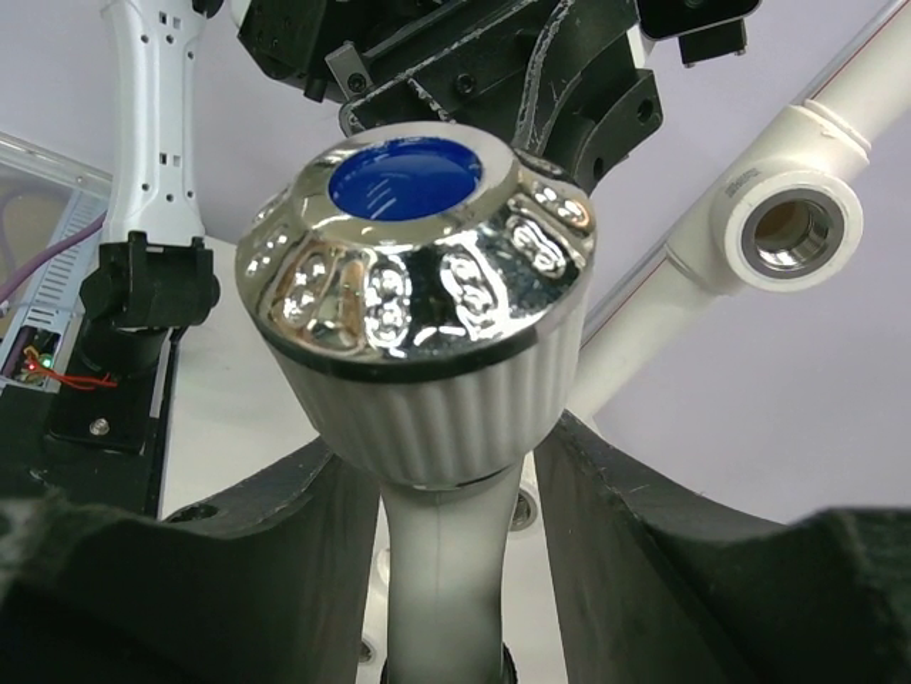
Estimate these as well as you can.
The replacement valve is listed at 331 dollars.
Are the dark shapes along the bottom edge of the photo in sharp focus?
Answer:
No, they look blurry, especially near the bottom corners.
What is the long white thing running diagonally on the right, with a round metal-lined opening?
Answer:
A white plastic pipe with a fitting
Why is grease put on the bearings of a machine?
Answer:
It reduces friction and wear between the moving parts.
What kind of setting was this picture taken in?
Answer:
It looks like an indoor robot workspace with robot arms, white pipes and a plain pale wall.
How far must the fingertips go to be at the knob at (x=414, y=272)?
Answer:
3.2 inches
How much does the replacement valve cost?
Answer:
331 dollars
